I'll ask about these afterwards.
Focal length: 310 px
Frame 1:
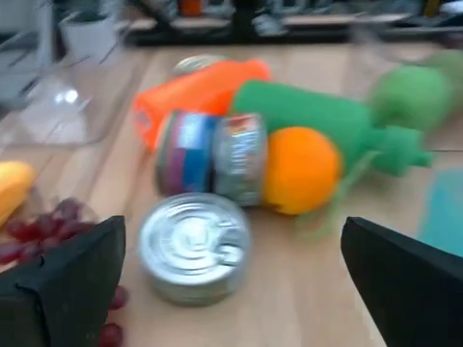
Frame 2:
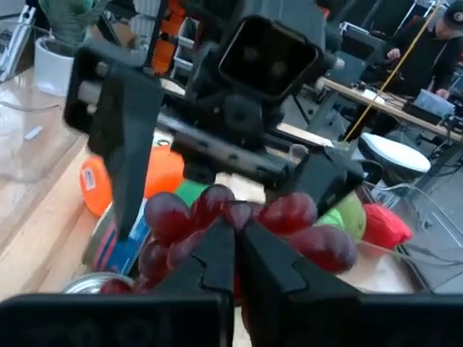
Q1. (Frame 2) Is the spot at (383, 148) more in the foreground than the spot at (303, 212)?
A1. no

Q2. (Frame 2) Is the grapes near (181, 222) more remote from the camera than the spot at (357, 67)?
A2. no

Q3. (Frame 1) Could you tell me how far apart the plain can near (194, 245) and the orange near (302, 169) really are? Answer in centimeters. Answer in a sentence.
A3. The plain can near (194, 245) and the orange near (302, 169) sit about 10 centimetres from each other.

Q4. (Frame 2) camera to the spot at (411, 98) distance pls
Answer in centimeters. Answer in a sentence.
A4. The camera is separated from the spot at (411, 98) by 250 centimetres.

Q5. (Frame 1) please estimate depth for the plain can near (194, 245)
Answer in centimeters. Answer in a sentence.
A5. Relative to the camera, the plain can near (194, 245) sits at a depth of 23 centimetres.

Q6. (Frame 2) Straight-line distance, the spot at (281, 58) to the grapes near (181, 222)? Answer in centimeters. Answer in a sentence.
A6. The distance separating the spot at (281, 58) and the grapes near (181, 222) is roughly 10 centimetres.

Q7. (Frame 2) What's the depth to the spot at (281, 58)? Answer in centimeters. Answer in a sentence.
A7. The distance between the camera and the spot at (281, 58) comes out to 16 centimetres.

